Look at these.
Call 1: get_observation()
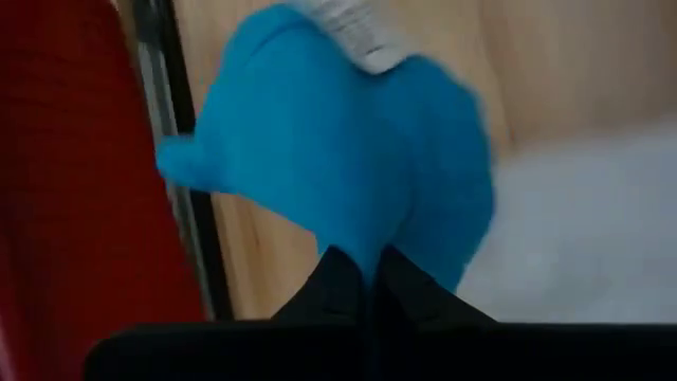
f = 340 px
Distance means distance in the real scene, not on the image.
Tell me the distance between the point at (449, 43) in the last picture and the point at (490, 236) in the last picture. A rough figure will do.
199 mm
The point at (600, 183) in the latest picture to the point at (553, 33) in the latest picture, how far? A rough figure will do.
142 mm
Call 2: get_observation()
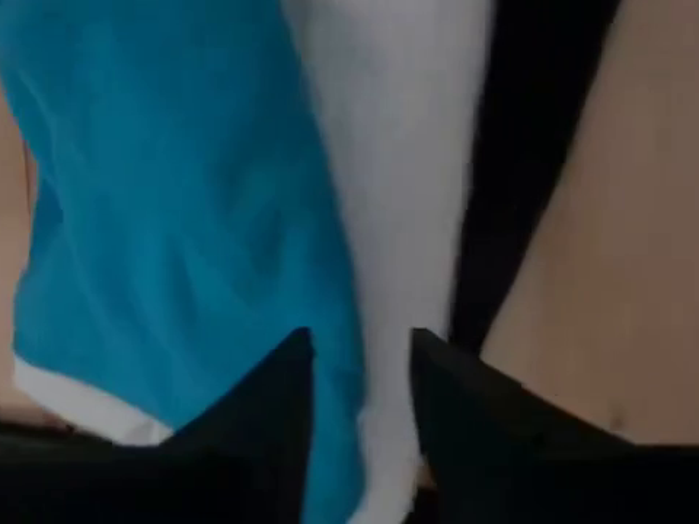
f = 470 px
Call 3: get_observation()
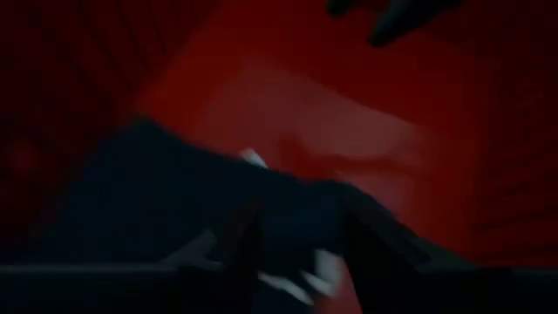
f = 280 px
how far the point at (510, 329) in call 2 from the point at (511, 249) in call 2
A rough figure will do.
45 mm
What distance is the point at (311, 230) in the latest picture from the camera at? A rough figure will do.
228 mm
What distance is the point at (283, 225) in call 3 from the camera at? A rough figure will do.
226 mm
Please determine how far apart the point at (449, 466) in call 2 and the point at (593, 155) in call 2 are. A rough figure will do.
208 mm
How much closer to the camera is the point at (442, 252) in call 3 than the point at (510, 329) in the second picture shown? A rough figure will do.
200 mm
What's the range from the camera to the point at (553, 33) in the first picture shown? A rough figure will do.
309 mm
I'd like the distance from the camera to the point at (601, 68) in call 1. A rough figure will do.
295 mm
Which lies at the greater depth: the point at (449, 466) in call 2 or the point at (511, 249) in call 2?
the point at (511, 249) in call 2
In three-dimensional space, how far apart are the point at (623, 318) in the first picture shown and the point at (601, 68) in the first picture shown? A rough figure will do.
218 mm
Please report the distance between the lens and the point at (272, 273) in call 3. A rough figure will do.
223 mm
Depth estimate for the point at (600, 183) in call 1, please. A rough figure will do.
298 mm
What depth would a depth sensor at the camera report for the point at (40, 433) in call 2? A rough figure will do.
355 mm
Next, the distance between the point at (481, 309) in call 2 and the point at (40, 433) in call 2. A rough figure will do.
346 mm
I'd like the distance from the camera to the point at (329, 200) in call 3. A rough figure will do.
235 mm
